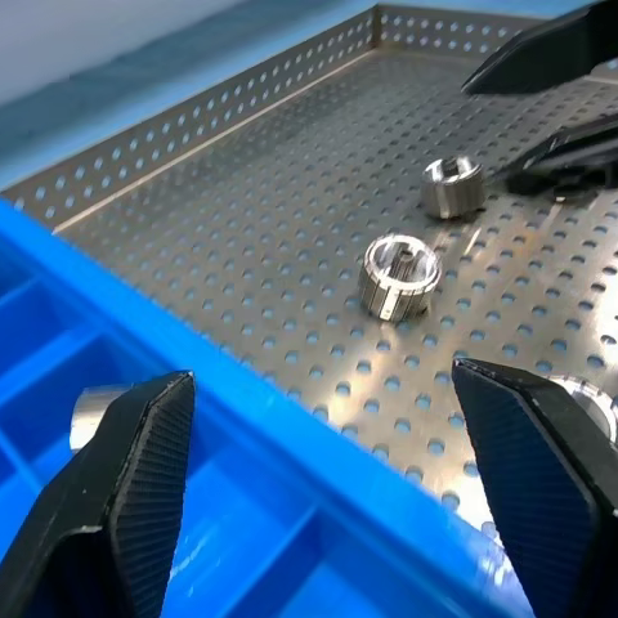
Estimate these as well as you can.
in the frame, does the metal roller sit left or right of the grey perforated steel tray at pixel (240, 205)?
Right
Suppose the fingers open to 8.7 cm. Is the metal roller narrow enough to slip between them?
Yes
